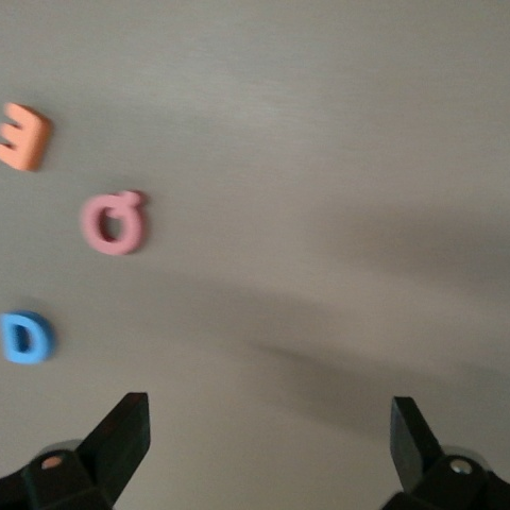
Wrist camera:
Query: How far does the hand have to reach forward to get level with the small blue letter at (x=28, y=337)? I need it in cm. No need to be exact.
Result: 9 cm or so.
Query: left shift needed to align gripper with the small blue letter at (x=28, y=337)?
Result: yes
